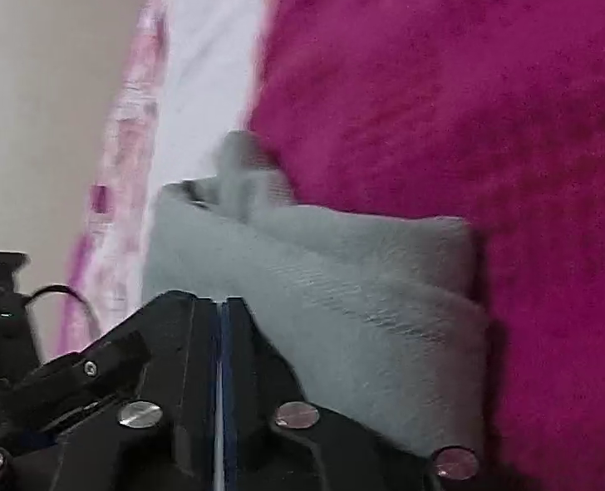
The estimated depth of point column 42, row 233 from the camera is 63.9 inches.
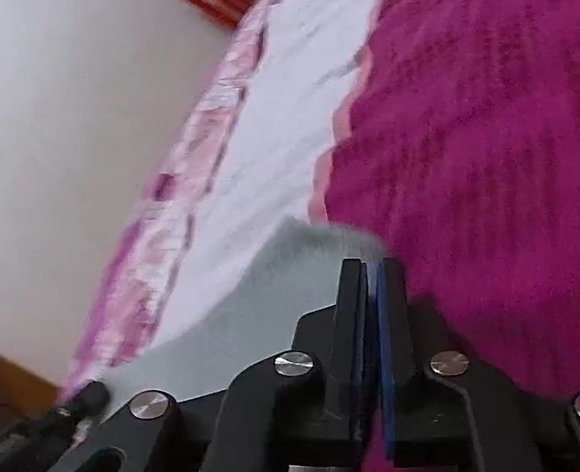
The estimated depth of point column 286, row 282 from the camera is 6.9 inches.
